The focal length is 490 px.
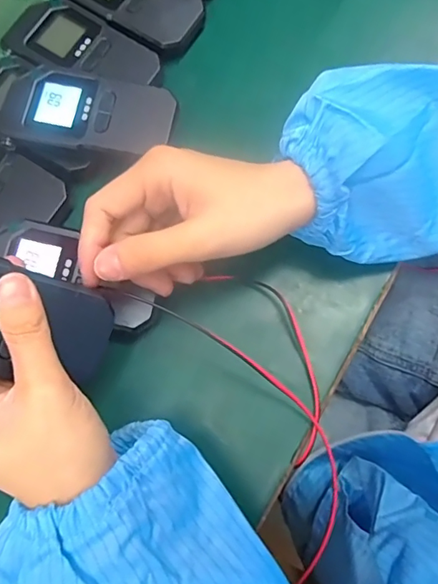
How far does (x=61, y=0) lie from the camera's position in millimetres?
362

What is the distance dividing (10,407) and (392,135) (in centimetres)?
23.3

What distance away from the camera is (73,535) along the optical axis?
21.0cm

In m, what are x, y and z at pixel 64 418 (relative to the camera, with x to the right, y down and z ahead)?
(-0.069, 0.055, 0.218)

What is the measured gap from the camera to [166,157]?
258 mm

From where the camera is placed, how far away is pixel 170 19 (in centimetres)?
36.3

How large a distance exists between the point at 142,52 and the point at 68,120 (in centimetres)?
8.3

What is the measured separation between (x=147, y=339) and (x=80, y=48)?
0.725 ft

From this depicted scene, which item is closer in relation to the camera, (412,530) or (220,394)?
(412,530)

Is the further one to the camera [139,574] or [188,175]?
[188,175]

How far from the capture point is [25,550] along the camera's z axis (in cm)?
21.9

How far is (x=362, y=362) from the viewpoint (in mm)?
470

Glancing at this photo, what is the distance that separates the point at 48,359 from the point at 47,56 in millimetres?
248

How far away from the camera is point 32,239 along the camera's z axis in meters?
0.31

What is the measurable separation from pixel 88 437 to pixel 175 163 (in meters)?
0.14

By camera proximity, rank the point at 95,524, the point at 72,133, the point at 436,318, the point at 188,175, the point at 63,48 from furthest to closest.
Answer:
the point at 436,318, the point at 63,48, the point at 72,133, the point at 188,175, the point at 95,524

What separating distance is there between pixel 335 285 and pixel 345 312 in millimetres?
20

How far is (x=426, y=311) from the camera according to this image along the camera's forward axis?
18.08 inches

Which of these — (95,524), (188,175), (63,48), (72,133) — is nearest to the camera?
(95,524)

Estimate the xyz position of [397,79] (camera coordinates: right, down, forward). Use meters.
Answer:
(0.098, -0.118, 0.270)

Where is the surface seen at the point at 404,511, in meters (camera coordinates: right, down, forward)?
(0.113, 0.133, 0.310)

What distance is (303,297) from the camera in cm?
33.2

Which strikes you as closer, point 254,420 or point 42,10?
point 254,420
